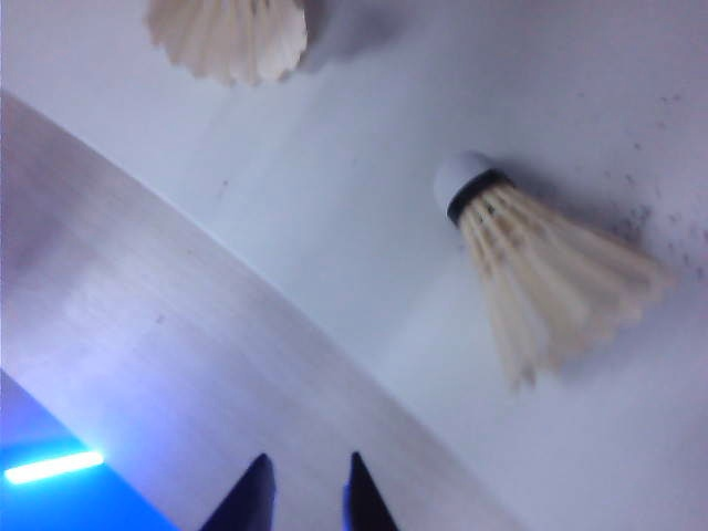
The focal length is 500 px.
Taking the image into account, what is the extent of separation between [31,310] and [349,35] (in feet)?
0.84

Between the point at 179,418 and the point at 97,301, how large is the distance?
0.292ft

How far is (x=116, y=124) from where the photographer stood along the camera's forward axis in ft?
0.83

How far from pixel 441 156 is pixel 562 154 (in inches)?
1.90

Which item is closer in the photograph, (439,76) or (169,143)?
(439,76)

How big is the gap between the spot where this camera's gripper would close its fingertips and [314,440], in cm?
18.5

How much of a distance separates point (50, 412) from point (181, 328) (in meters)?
0.10

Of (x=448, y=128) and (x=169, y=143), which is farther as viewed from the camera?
(x=169, y=143)

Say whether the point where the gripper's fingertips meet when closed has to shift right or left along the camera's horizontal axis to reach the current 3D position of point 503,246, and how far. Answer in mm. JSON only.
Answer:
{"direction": "right", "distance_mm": 58}

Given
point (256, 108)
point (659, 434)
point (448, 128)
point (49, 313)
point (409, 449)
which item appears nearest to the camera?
point (659, 434)

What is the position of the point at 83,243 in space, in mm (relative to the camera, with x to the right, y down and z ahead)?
(-173, -12, 315)

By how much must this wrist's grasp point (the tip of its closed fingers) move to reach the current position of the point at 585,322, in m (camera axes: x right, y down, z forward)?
(0.075, -0.020, 0.052)

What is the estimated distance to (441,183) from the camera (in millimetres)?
206

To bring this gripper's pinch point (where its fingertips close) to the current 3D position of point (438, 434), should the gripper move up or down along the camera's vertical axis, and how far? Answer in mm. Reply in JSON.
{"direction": "down", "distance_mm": 31}

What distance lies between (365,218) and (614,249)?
0.10m

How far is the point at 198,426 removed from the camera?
0.29m

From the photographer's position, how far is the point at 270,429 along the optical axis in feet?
0.91

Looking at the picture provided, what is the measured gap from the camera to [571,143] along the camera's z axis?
205 mm

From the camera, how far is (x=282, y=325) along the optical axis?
28.2 centimetres

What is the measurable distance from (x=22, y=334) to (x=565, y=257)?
0.32 metres

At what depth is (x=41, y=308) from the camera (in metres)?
0.32

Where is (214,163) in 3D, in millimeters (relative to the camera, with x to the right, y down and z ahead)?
(-69, -48, 239)

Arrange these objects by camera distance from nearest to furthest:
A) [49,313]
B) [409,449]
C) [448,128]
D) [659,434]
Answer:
[659,434] < [448,128] < [409,449] < [49,313]

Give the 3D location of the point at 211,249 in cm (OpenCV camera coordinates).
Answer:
(-8.8, -0.8, 29.7)

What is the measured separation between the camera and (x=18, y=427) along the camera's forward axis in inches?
12.19

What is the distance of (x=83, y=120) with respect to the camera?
0.26m
